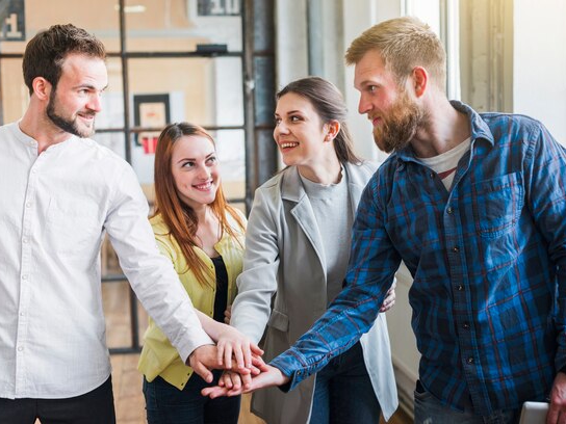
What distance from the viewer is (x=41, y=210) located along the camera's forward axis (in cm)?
177

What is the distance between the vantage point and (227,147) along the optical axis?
466cm

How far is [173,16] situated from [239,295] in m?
2.92

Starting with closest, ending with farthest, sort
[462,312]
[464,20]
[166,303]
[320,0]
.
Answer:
[462,312], [166,303], [464,20], [320,0]

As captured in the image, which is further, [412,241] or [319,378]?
[319,378]

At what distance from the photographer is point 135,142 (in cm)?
460

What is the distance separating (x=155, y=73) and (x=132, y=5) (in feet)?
1.39

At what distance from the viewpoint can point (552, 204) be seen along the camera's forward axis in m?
1.48

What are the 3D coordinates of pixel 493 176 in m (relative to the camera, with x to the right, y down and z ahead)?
(0.44, -0.07, 1.53)

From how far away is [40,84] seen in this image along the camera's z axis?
1841 millimetres

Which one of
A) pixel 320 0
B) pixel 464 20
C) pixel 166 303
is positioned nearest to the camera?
pixel 166 303

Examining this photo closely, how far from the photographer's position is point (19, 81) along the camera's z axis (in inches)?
176

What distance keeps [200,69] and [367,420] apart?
304cm

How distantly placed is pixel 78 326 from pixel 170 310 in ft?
0.76

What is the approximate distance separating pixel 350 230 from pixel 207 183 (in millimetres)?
456

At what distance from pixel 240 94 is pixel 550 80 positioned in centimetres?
260

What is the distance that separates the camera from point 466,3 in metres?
2.45

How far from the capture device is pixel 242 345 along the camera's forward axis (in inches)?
74.8

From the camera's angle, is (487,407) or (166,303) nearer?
(487,407)

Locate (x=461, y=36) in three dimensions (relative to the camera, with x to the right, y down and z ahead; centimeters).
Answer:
(61, -60, 251)

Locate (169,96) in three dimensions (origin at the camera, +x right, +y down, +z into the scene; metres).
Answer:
(-0.71, -0.72, 4.61)

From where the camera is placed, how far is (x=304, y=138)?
6.95 feet
